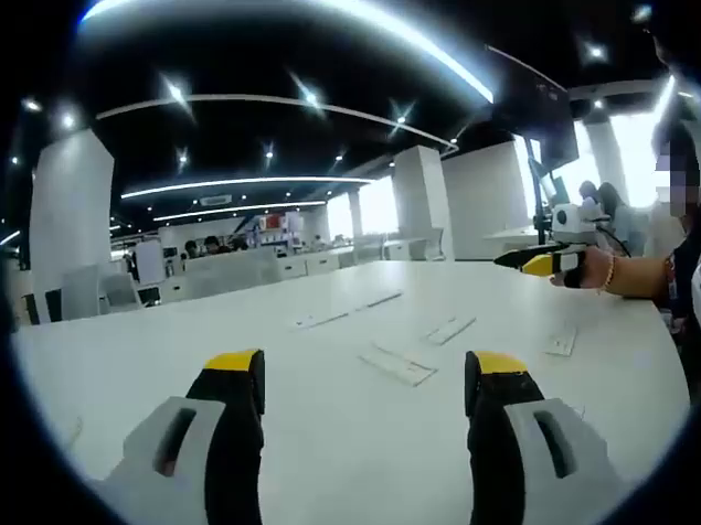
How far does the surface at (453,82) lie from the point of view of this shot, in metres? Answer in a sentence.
The depth of the surface at (453,82) is 2.23 m.

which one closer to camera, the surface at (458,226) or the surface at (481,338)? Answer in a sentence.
Between the surface at (458,226) and the surface at (481,338), the one more in the foreground is the surface at (481,338).

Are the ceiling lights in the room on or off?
The ceiling lights are on.

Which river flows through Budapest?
The Danube

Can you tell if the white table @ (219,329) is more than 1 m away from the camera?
no

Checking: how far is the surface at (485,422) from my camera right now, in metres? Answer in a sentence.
From the lens, the surface at (485,422) is about 0.06 m away.

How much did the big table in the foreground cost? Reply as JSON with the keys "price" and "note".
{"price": null, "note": "The photo doesn't show what the table cost."}

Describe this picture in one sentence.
Two black, grey and yellow gripper jaws reach over a large white table with a few flat, pale strips on it, while a person at the right holds out a similar black and yellow tool in a bright open-plan office.

